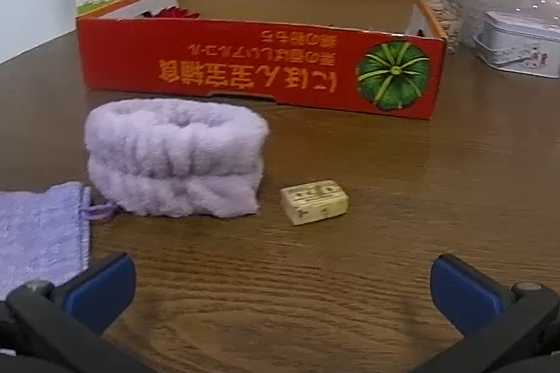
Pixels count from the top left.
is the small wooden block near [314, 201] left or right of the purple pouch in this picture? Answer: right
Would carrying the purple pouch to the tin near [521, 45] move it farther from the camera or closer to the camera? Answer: farther
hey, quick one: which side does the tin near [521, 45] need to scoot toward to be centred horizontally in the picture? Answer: left
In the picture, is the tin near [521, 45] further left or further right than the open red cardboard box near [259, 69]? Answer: right
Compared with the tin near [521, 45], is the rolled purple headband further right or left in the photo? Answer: left
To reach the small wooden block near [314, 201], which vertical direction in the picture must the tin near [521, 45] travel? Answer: down
